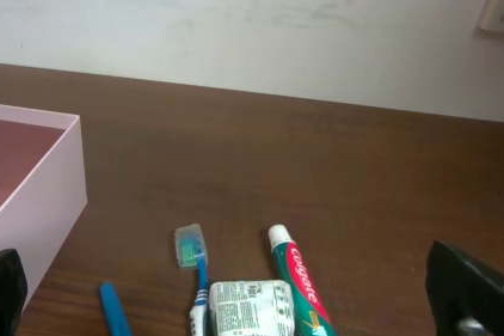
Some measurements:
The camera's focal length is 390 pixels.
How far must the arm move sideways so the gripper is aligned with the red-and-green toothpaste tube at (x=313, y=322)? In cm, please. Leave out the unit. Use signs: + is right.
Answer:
6.8
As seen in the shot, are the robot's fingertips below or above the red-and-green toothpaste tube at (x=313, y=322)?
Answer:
above
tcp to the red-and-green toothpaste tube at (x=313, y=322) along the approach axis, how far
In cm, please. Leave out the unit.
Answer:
10.7
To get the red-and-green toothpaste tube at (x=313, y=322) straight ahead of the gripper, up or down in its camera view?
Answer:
down
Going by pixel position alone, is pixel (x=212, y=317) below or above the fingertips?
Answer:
below
